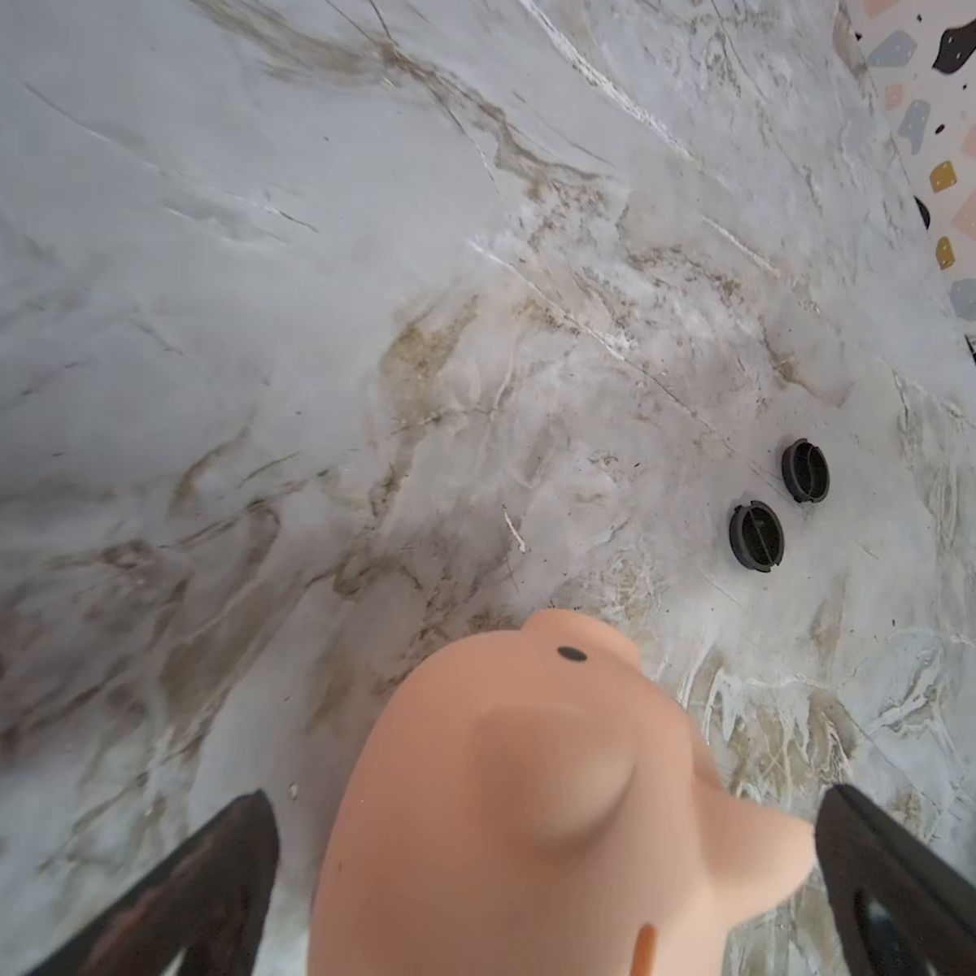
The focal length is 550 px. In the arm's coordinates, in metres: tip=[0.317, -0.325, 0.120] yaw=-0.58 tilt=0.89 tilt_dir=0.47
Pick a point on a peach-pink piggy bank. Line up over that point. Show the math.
Peach-pink piggy bank: at (546, 842)
Going straight down, the gripper lands at: (513, 802)
Gap right in the image: about 0.006 m
Gap up in the image: about -0.007 m
Image right, in the arm's axes = (cos(yaw), sin(yaw)) = (cos(-0.58), sin(-0.58)) = (0.836, -0.548)
Image up, in the arm's axes = (-sin(yaw), cos(yaw)) = (0.548, 0.836)
Move = gap right * image right + gap up * image up = 0.006 * (0.836, -0.548) + (-0.007) * (0.548, 0.836) = (0.001, -0.009) m
New position = tip + move = (0.317, -0.325) + (0.001, -0.009) = (0.318, -0.334) m
Distance to move = sqrt(0.001^2 + (-0.009)^2) = 0.009 m
Lined up to begin with (within 0.02 m)? 0.009 < 0.02, so yes
